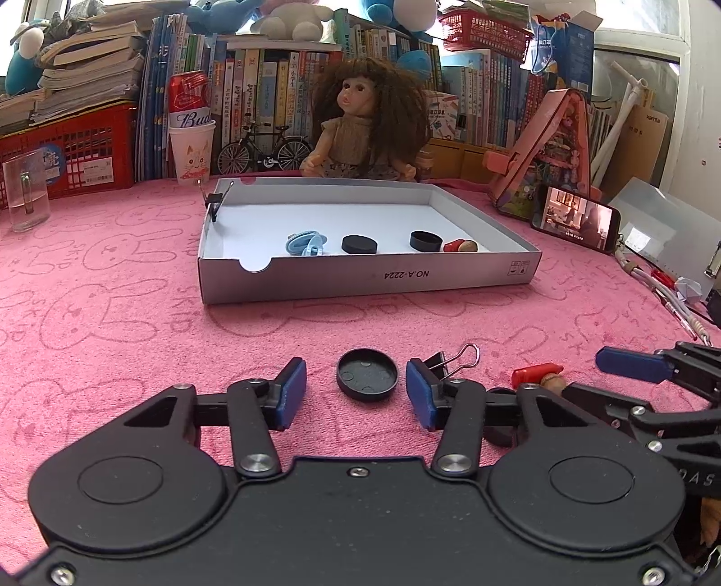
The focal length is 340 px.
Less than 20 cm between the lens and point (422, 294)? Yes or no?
no
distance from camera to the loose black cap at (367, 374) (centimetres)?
about 17.7 cm
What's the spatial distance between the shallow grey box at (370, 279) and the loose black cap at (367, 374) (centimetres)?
about 8.3 cm
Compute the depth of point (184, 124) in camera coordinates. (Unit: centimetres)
about 40.8 cm
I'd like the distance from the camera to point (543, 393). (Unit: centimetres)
about 8.8 cm
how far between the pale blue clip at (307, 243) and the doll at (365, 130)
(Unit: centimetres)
about 29.5 cm
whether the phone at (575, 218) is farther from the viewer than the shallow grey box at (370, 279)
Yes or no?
yes
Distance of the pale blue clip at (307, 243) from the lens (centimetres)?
about 28.8 cm
